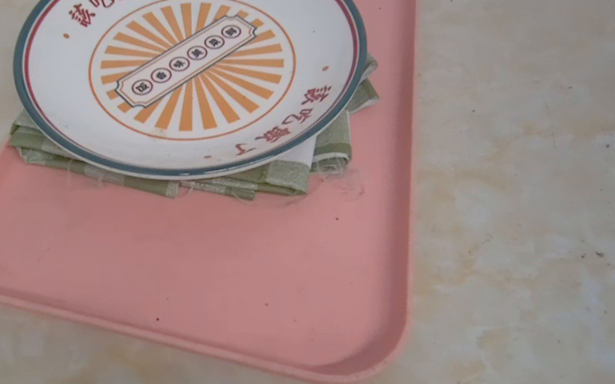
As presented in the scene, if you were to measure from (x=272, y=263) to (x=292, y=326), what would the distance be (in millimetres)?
29

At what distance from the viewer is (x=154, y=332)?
0.19 m

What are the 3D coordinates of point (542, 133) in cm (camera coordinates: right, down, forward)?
(11.5, -2.8, 29.4)

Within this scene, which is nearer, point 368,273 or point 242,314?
point 242,314

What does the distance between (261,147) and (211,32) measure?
10.3cm

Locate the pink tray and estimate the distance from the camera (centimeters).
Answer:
(179, 282), 21.1 centimeters

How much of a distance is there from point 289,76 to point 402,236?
10.7 cm

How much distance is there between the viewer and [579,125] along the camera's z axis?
0.30m

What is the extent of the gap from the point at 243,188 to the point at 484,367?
121 millimetres

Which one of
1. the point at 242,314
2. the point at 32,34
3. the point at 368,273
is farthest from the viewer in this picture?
the point at 32,34

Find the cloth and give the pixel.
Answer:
(215,186)

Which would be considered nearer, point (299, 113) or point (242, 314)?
point (242, 314)

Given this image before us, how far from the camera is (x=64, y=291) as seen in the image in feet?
0.65

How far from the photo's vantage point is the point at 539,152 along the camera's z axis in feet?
0.94

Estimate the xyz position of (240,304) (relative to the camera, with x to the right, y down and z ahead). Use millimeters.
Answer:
(-30, 47, 208)

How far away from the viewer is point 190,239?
224 mm

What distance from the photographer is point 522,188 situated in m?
0.27

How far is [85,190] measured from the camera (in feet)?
0.77

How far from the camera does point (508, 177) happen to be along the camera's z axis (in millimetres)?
272
